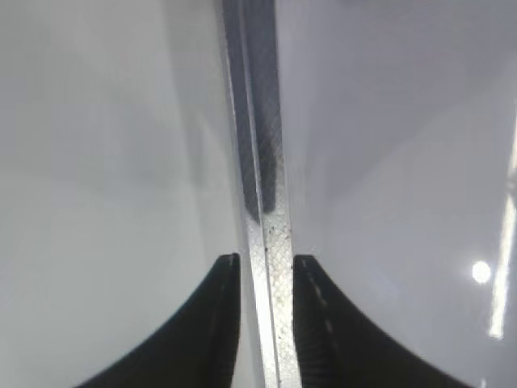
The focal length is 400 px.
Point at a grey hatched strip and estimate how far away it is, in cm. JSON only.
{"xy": [248, 19], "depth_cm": 12.6}
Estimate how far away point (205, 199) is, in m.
0.150
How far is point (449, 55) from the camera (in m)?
0.145
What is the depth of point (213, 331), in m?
0.078
